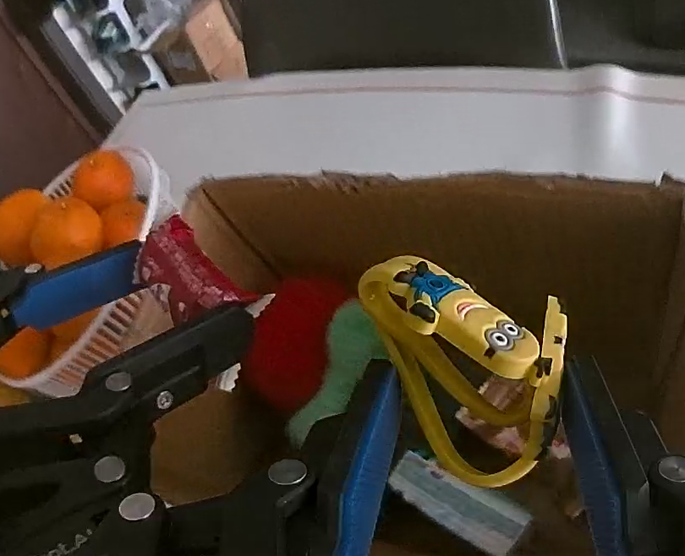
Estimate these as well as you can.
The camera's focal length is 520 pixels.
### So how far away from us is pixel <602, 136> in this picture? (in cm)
37 cm

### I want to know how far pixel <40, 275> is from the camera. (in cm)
17 cm

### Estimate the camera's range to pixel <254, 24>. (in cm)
57 cm

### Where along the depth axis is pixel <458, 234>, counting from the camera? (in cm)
23 cm

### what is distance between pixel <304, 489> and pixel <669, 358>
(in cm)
19 cm

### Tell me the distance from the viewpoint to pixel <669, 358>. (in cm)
20 cm

